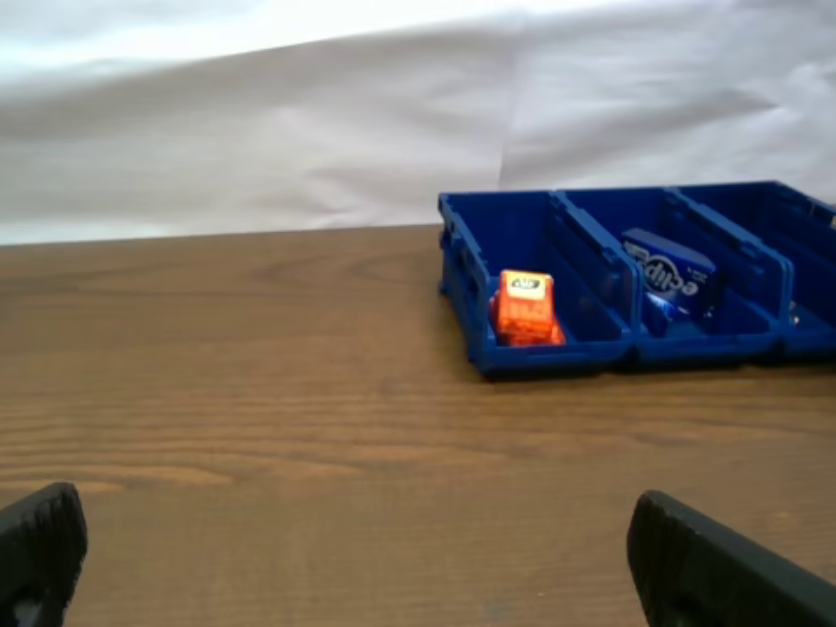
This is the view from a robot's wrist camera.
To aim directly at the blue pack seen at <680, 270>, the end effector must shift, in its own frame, down.
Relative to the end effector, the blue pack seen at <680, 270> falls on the right.
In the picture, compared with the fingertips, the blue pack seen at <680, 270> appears higher.
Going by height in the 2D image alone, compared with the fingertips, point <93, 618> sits lower.
